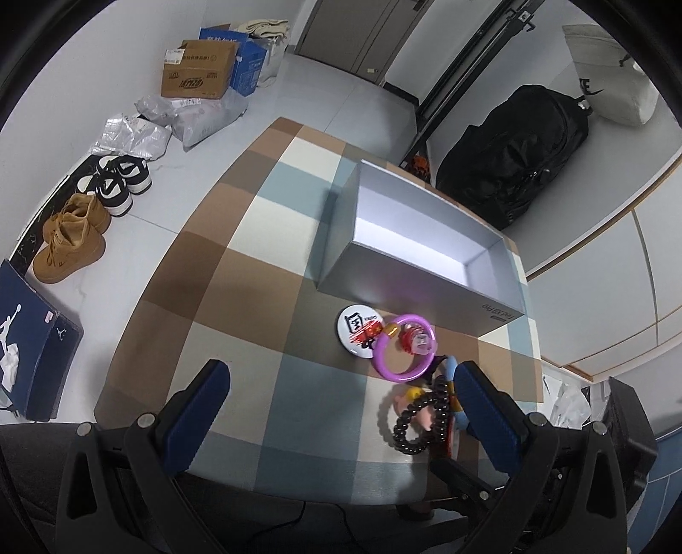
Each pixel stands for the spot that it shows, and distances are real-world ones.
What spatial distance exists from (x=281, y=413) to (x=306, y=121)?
129.6cm

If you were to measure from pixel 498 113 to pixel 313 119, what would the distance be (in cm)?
94.8

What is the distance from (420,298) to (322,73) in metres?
2.180

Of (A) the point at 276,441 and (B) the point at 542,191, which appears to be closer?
(A) the point at 276,441

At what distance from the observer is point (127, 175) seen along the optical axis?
1.680 feet

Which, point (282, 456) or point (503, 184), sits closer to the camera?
point (282, 456)

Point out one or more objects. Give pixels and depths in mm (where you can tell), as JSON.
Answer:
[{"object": "white round badge", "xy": [360, 330], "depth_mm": 192}, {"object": "purple bangle", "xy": [403, 347]}, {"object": "black backpack", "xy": [524, 158], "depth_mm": 384}, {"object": "open silver box", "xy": [422, 239], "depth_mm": 270}]

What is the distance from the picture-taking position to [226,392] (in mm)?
98

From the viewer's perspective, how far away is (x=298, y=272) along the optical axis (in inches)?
7.92

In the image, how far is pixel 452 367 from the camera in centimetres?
17.3

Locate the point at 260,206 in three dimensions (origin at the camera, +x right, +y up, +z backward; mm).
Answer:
(-70, 73, -214)

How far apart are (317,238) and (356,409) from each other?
14.2cm

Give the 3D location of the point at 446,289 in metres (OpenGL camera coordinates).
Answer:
(0.077, 0.001, -0.180)

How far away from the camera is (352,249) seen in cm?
15.6

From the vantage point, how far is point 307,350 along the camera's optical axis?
0.578 ft

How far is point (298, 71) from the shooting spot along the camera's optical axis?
1.403 meters

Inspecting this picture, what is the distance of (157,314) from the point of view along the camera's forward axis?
0.142 metres

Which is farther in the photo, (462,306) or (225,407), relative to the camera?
(462,306)
